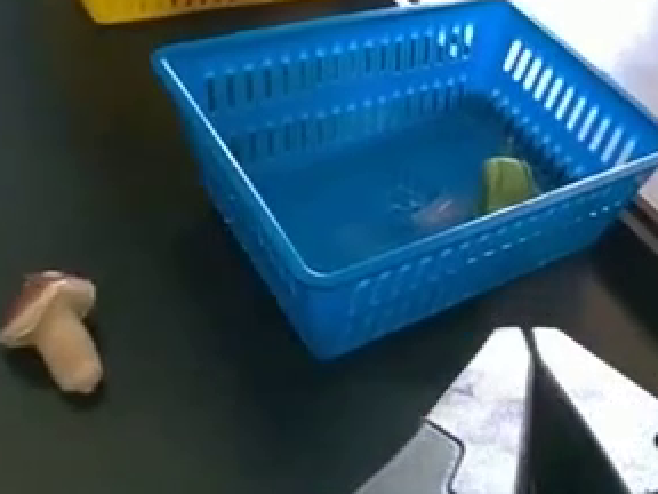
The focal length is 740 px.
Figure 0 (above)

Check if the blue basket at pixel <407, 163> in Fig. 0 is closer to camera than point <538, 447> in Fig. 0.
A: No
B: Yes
A: No
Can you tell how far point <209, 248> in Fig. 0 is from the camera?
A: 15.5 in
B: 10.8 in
B: 10.8 in
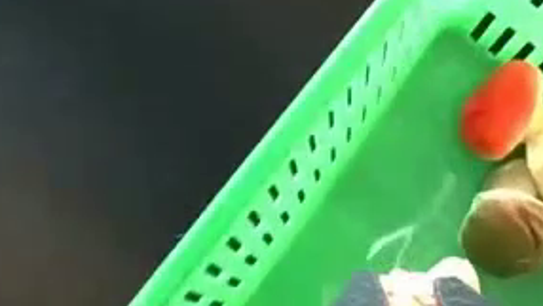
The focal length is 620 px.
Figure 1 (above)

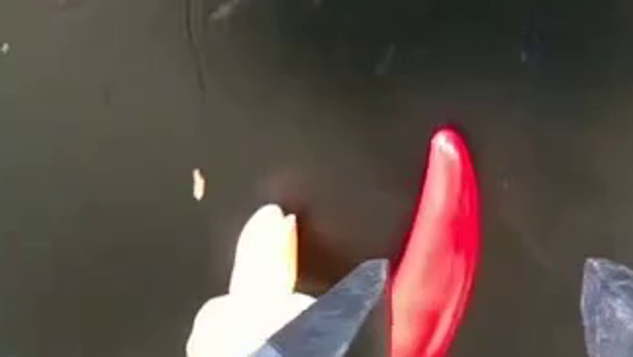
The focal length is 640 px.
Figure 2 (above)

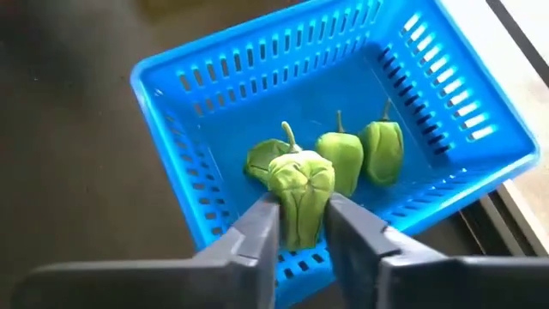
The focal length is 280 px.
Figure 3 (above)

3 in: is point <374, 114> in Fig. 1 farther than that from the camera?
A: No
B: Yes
B: Yes
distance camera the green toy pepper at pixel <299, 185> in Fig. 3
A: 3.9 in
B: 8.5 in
A: 3.9 in
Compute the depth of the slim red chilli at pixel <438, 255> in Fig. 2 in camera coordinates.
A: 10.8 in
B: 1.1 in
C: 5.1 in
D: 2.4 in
C: 5.1 in
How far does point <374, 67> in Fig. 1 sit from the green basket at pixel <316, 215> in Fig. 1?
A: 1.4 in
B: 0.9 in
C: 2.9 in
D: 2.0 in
D: 2.0 in
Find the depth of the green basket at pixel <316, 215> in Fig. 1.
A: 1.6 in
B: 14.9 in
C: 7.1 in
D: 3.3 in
C: 7.1 in
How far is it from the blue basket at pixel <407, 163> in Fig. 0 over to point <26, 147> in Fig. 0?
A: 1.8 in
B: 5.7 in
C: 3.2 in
B: 5.7 in
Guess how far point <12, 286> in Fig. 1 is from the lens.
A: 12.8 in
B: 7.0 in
B: 7.0 in
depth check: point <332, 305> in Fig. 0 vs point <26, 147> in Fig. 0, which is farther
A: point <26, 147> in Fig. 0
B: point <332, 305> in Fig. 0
A: point <26, 147> in Fig. 0
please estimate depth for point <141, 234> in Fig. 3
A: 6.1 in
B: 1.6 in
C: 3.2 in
A: 6.1 in
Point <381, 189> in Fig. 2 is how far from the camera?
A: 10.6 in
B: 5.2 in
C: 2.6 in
B: 5.2 in
